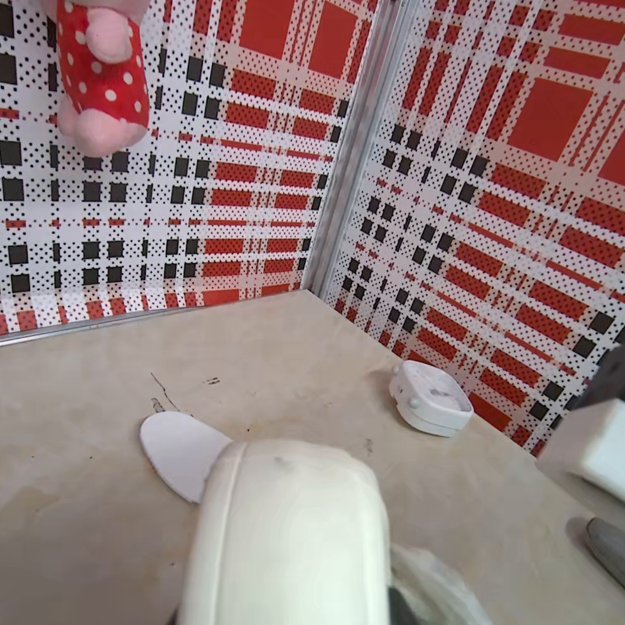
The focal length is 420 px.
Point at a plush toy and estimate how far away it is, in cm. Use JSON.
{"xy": [104, 105], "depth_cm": 34.1}
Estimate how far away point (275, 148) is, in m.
0.61
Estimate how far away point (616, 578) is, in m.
0.41
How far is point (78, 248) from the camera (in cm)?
51.1
